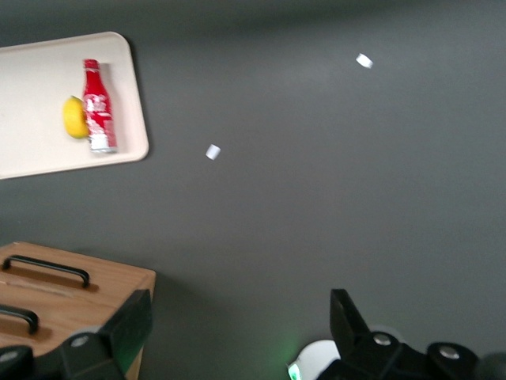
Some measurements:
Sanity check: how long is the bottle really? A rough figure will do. 7 in
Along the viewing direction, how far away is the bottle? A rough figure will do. 24 in
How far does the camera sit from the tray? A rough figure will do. 25 in
